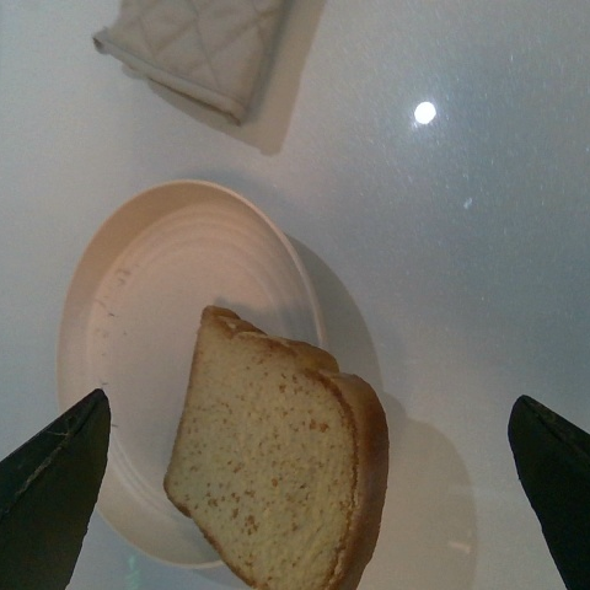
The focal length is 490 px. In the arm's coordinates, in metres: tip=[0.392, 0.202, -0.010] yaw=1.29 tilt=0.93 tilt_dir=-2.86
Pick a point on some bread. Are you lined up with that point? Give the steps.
Bread: at (277, 470)
Going straight down, the gripper lands at: (478, 413)
Offset right in the image ≈ -0.072 m
Offset up in the image ≈ -0.025 m
Image right, in the arm's axes = (cos(yaw), sin(yaw)) = (cos(1.29), sin(1.29)) = (0.277, 0.961)
Image up, in the arm's axes = (-sin(yaw), cos(yaw)) = (-0.961, 0.277)
Move = offset right * image right + offset up * image up = -0.072 * (0.277, 0.961) + (-0.025) * (-0.961, 0.277) = (0.004, -0.076) m
Goal = tip + move = (0.392, 0.202) + (0.004, -0.076) = (0.396, 0.126) m
Length of the move = sqrt(0.004^2 + (-0.076)^2) = 0.076 m
Lined up (within 0.02 m)? 0.076 >= 0.02, so no
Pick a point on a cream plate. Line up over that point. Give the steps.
Cream plate: at (187, 246)
Going straight down, the gripper lands at: (478, 413)
Offset right in the image ≈ -0.164 m
Offset up in the image ≈ 0.102 m
Image right, in the arm's axes = (cos(yaw), sin(yaw)) = (cos(1.29), sin(1.29)) = (0.277, 0.961)
Image up, in the arm's axes = (-sin(yaw), cos(yaw)) = (-0.961, 0.277)
Move = offset right * image right + offset up * image up = -0.164 * (0.277, 0.961) + 0.102 * (-0.961, 0.277) = (-0.143, -0.129) m
Goal = tip + move = (0.392, 0.202) + (-0.143, -0.129) = (0.249, 0.073) m
Length of the move = sqrt((-0.143)^2 + (-0.129)^2) = 0.193 m
Lined up before the move (within 0.02 m)? 0.193 >= 0.02, so no
